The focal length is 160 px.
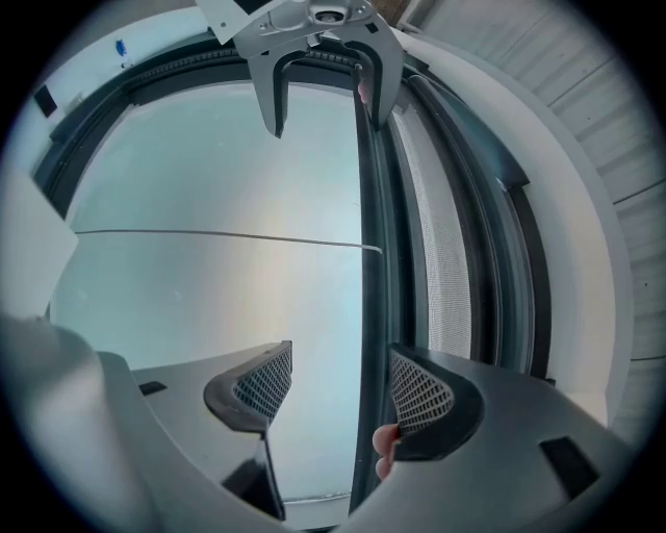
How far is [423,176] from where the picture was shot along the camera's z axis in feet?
0.737

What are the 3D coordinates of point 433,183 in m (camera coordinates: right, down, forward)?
(0.149, -0.129, 0.204)

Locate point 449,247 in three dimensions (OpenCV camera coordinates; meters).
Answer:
(0.148, -0.026, 0.181)

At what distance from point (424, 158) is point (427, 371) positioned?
304mm

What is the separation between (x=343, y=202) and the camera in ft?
0.656

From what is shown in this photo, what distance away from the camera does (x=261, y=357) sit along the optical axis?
77 millimetres

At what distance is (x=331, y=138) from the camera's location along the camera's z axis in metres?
0.217

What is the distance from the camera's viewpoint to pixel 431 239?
209mm

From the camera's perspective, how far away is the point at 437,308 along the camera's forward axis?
190 millimetres

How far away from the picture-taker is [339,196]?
7.90 inches

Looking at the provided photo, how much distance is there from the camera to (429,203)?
8.42 inches

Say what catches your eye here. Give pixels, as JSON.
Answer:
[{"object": "bar", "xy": [367, 208]}]
